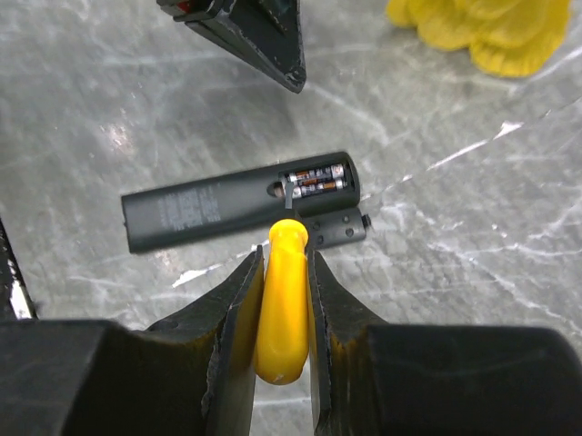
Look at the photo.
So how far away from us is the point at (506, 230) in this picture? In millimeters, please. The depth is 301mm.
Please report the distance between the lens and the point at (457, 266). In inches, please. Estimated at 11.6in.
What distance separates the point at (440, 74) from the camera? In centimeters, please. 31.8cm.
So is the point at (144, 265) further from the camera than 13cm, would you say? Yes.
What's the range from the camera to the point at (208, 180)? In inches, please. Roughly 11.0in from the viewpoint.
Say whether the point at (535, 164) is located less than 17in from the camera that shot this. Yes.
